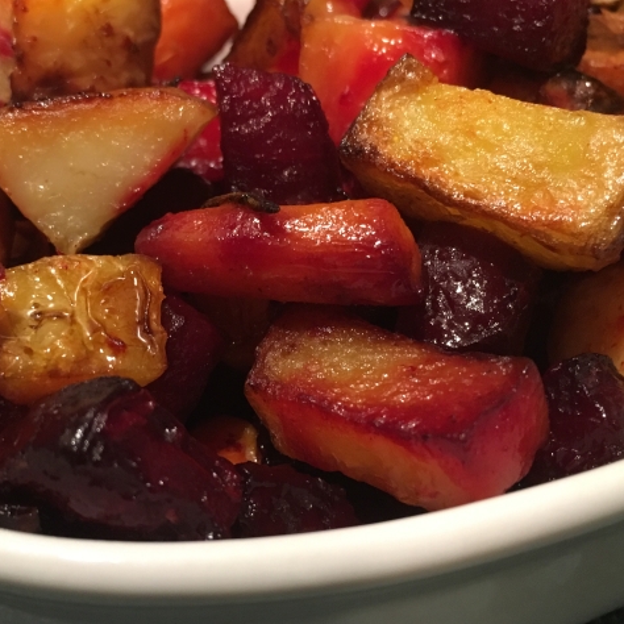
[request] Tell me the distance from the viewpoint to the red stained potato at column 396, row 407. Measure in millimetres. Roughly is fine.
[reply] 188
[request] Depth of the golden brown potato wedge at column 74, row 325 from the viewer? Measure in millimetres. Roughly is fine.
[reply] 202
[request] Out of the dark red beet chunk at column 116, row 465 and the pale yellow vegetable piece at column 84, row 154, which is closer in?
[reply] dark red beet chunk
